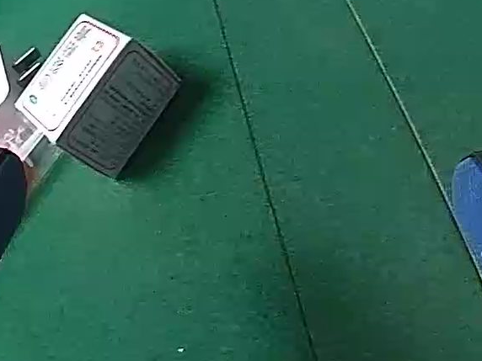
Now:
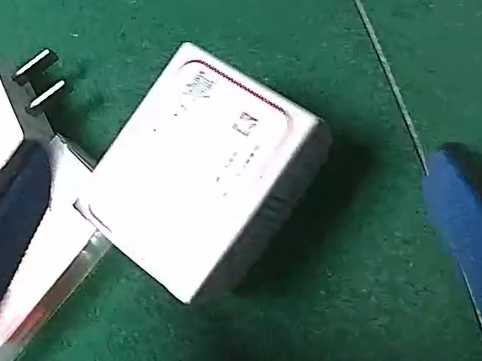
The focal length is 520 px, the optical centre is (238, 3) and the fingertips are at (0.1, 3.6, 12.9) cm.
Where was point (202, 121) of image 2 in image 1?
[79, 50]
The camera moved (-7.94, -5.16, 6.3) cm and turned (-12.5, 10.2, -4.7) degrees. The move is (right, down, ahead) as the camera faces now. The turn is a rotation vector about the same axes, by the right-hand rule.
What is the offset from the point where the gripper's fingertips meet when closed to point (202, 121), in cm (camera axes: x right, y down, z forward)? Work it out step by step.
Match in image 1: (79, 50)
Lens distortion: small
Without the rotation = (79, 50) rotated by (12.5, -10.2, 4.7) degrees = (-30, -83)
Parallax in x = -30 - 202 = -232 px
Pixels from centre = -30 - 238 = -268 px
Depth = (focal length * move right - pixels from centre * move ahead) / parallax = (520 * (-7.94) - (-268) * 6.3) / (-232) = (-4128.8 - (-1688.4)) / (-232) = -2440.4 / (-232) = 10.5 cm
Right of the camera = (x - centre x) * depth / focal length = (202 - 238) * 10.5 / 520 = -0.7 cm
Down from the camera = (y - centre y) * depth / focal length = (121 - 3) * 10.5 / 520 = 2.4 cm
Offset = (right, down, depth) - fingertips = (-0.7, 2.4, 10.5) - (0.1, 3.6, 12.9) = (-0.8, -1.2, -2.4) cm
Between the fingers? maybe
